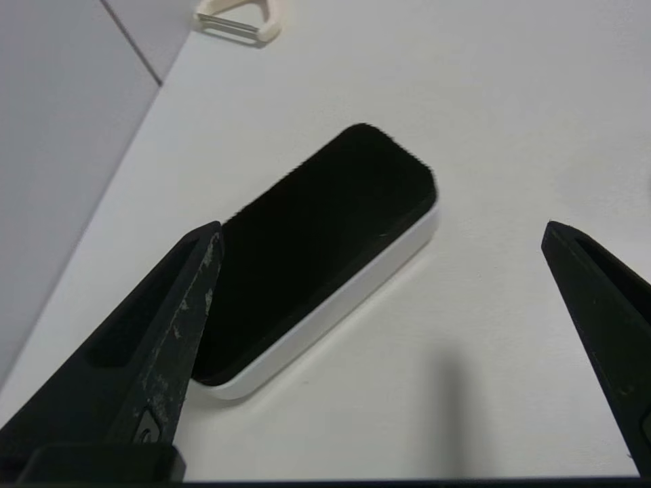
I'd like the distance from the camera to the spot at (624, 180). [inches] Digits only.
7.4
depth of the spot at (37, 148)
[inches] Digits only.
8.2
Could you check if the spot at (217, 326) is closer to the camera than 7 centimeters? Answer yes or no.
no
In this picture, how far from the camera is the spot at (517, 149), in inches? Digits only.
8.1
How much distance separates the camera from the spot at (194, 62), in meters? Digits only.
0.283
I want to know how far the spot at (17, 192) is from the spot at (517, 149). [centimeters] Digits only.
23.2
